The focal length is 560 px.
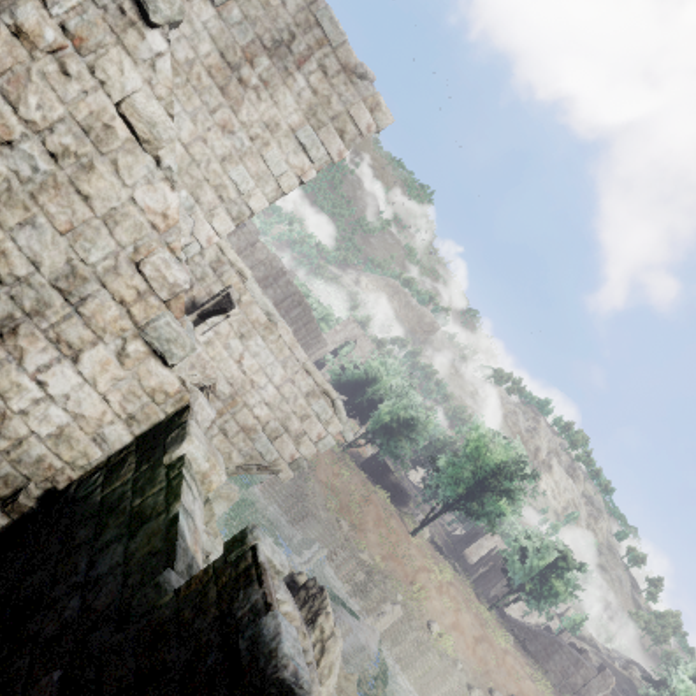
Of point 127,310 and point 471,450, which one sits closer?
point 127,310

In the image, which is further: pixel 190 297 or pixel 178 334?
pixel 190 297

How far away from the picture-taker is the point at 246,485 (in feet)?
110

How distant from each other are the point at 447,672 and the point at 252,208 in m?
40.9

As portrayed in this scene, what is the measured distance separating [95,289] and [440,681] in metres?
41.9

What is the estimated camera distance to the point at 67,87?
628 cm

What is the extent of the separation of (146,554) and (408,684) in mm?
36487

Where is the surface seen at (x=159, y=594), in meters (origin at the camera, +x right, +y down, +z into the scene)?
(-1.61, 2.07, 4.91)

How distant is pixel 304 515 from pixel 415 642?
40.7 feet

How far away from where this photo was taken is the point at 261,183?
1175cm

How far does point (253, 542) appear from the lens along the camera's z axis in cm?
434

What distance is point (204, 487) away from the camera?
23.5 ft

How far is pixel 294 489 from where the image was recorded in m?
39.5

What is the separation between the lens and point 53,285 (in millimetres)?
6967

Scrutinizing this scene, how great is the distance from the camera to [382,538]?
45894 millimetres

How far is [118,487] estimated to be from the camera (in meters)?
7.08

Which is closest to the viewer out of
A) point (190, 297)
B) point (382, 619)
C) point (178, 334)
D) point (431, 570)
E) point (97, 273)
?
point (97, 273)

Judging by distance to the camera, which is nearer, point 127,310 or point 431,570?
point 127,310

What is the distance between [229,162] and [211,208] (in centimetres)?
102

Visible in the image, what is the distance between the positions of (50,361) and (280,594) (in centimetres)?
465

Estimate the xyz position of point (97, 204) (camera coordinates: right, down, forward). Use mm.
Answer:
(-3101, -1785, 6817)

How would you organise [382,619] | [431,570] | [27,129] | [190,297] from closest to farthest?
[27,129], [190,297], [382,619], [431,570]

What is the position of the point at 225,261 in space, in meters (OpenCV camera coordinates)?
(-2.88, -2.07, 13.02)
